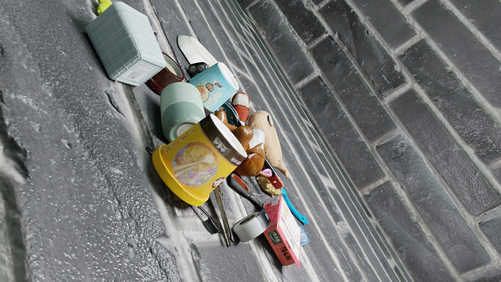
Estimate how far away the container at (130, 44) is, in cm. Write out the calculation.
Edges: (108, 6), (147, 81)
Actual size parallel to the image plane ~ 15.1 cm
Size in pixels = sqrt((147 - 108)**2 + (81 - 6)**2) = 85 px
Focal length ~ 360 px
Depth = focal length * actual size / size in pixels = 360 * 15.1 / 85 = 64.0 cm
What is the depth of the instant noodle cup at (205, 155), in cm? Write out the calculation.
Edges: (167, 187), (231, 132)
Actual size parallel to the image plane ~ 13.9 cm
Size in pixels = sqrt((231 - 167)**2 + (187 - 132)**2) = 84 px
Depth = focal length * actual size / size in pixels = 360 * 13.9 / 84 = 59.6 cm
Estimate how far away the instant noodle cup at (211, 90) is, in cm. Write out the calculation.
Edges: (202, 103), (238, 82)
Actual size parallel to the image plane ~ 9.8 cm
Size in pixels = sqrt((238 - 202)**2 + (103 - 82)**2) = 42 px
Depth = focal length * actual size / size in pixels = 360 * 9.8 / 42 = 84.0 cm
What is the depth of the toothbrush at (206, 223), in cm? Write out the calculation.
Edges: (145, 146), (217, 233)
Actual size parallel to the image plane ~ 18.6 cm
Size in pixels = sqrt((217 - 145)**2 + (233 - 146)**2) = 113 px
Depth = focal length * actual size / size in pixels = 360 * 18.6 / 113 = 59.3 cm
